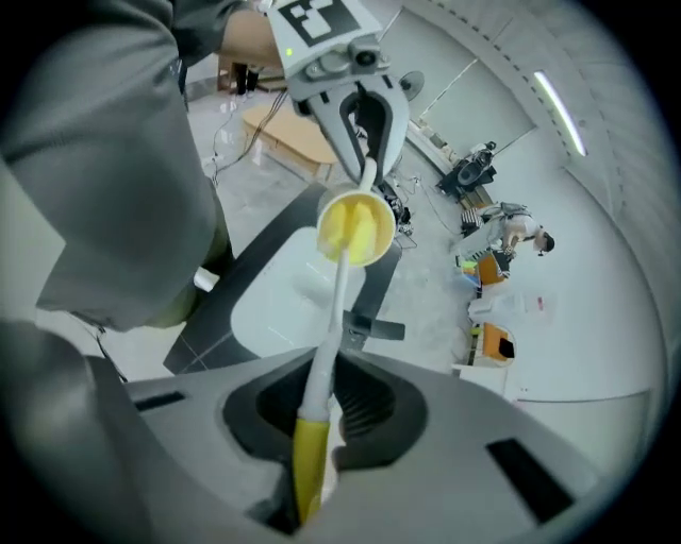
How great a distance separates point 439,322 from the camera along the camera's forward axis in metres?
1.720

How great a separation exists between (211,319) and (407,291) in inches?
67.71

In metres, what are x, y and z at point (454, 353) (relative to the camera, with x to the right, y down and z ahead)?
(1.645, 1.111, 1.699)

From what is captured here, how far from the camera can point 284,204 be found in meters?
1.348

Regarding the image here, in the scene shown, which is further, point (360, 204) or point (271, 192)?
point (271, 192)

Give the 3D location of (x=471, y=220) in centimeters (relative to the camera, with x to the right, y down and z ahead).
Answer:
(281.5, -101.1, 255.0)

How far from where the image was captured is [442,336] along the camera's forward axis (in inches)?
66.08

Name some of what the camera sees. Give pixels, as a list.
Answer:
- cup (366,245)
- white shaft (338,309)

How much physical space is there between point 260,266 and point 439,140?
451.3 centimetres

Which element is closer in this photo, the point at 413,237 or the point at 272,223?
the point at 272,223

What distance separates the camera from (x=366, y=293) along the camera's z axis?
0.567 meters

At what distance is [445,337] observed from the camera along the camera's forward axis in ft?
5.569

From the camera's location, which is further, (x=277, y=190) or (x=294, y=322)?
(x=277, y=190)

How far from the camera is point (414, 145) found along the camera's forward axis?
2.909m

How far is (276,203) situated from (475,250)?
2.661 m

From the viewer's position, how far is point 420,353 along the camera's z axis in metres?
1.501

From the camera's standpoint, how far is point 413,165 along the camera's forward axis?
8.629ft

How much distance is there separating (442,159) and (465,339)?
371.9cm
